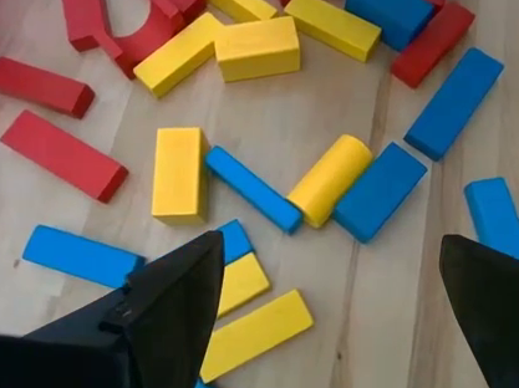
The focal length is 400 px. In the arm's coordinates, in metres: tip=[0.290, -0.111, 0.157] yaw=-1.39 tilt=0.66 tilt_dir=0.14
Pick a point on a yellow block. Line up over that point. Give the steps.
Yellow block: at (326, 182)
Spot straight below the gripper: (304, 292)
Gap right in the image: about 0.013 m
Gap up in the image: about 0.068 m
Image right, in the arm's axes = (cos(yaw), sin(yaw)) = (cos(-1.39), sin(-1.39)) = (0.180, -0.984)
Image up, in the arm's axes = (-sin(yaw), cos(yaw)) = (0.984, 0.180)
Move = gap right * image right + gap up * image up = 0.013 * (0.180, -0.984) + 0.068 * (0.984, 0.180) = (0.069, -0.001) m
Target = tip + move = (0.290, -0.111) + (0.069, -0.001) = (0.359, -0.112) m
Length of the move = sqrt(0.069^2 + (-0.001)^2) = 0.069 m
Lined up to begin with (within 0.02 m)? 0.069 >= 0.02, so no
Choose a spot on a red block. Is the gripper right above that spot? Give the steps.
Red block: at (47, 146)
Spot straight below the gripper: (304, 292)
Gap right in the image: about -0.184 m
Gap up in the image: about 0.101 m
Image right, in the arm's axes = (cos(yaw), sin(yaw)) = (cos(-1.39), sin(-1.39)) = (0.180, -0.984)
Image up, in the arm's axes = (-sin(yaw), cos(yaw)) = (0.984, 0.180)
Move = gap right * image right + gap up * image up = -0.184 * (0.180, -0.984) + 0.101 * (0.984, 0.180) = (0.066, 0.199) m
Target = tip + move = (0.290, -0.111) + (0.066, 0.199) = (0.356, 0.088) m
Length of the move = sqrt(0.066^2 + 0.199^2) = 0.210 m
Lined up (within 0.02 m)? 0.210 >= 0.02, so no
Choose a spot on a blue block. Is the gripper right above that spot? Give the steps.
Blue block: at (443, 120)
Spot straight below the gripper: (304, 292)
Gap right in the image: about 0.100 m
Gap up in the image: about 0.119 m
Image right, in the arm's axes = (cos(yaw), sin(yaw)) = (cos(-1.39), sin(-1.39)) = (0.180, -0.984)
Image up, in the arm's axes = (-sin(yaw), cos(yaw)) = (0.984, 0.180)
Move = gap right * image right + gap up * image up = 0.100 * (0.180, -0.984) + 0.119 * (0.984, 0.180) = (0.135, -0.077) m
Target = tip + move = (0.290, -0.111) + (0.135, -0.077) = (0.425, -0.188) m
Length of the move = sqrt(0.135^2 + (-0.077)^2) = 0.155 m
Lined up (within 0.02 m)? 0.155 >= 0.02, so no
